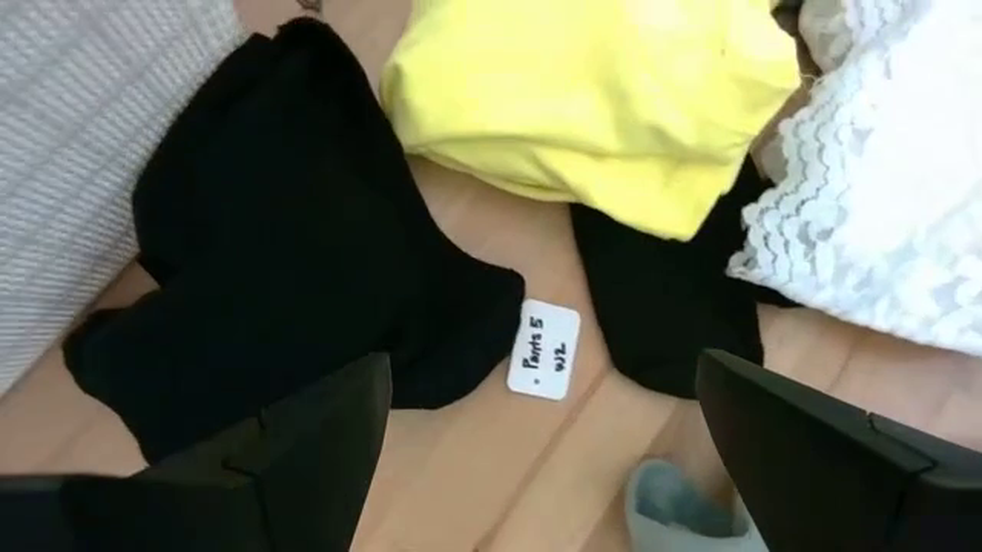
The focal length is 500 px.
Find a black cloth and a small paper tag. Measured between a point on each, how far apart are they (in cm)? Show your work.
Black cloth: pixel (292, 262), depth ≈ 21.8 cm
Small paper tag: pixel (543, 351), depth ≈ 27.6 cm
Difference across the image ≈ 12.5 cm
Depth difference = 27.6 - 21.8 = 5.8 cm
Straight-line distance = sqrt(difference across the image^2 + depth difference^2) = sqrt(12.5^2 + 5.8^2) = 13.8 cm
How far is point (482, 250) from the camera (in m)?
0.280
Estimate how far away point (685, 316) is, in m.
0.277
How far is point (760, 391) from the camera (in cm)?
8.4
